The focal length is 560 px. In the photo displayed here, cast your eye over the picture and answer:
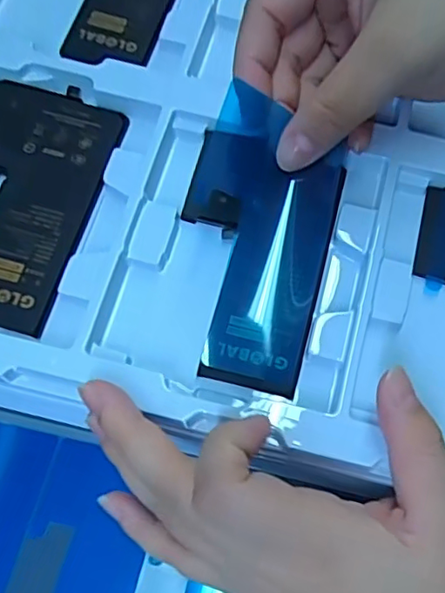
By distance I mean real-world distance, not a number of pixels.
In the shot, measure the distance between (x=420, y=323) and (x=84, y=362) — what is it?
134mm

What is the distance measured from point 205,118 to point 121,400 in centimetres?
13.1

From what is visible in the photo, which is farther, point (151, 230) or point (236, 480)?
point (151, 230)

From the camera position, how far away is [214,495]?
0.172 m

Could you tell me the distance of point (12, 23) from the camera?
291mm

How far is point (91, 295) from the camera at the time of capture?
234mm

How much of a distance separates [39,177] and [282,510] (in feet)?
0.573

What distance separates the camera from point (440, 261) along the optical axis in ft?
0.781

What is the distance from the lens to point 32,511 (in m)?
0.280

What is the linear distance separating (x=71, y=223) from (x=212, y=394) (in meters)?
0.094

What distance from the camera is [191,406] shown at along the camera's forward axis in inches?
8.27

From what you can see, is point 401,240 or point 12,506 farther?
point 12,506

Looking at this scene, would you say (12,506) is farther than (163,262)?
Yes

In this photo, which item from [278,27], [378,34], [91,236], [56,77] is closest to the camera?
[378,34]

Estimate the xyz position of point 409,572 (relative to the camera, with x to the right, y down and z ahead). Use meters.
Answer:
(0.064, 0.095, 0.178)

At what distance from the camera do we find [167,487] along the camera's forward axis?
18.9cm

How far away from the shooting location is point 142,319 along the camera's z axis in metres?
0.240

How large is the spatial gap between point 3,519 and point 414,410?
0.682 feet

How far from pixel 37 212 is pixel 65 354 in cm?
6.8

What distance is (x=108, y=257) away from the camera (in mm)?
240

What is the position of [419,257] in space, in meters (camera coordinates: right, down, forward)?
(0.086, -0.017, 0.239)

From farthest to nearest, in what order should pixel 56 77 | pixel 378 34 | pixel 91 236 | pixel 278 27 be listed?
pixel 56 77 > pixel 91 236 > pixel 278 27 > pixel 378 34

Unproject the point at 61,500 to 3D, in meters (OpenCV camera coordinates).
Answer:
(-0.078, 0.101, 0.281)
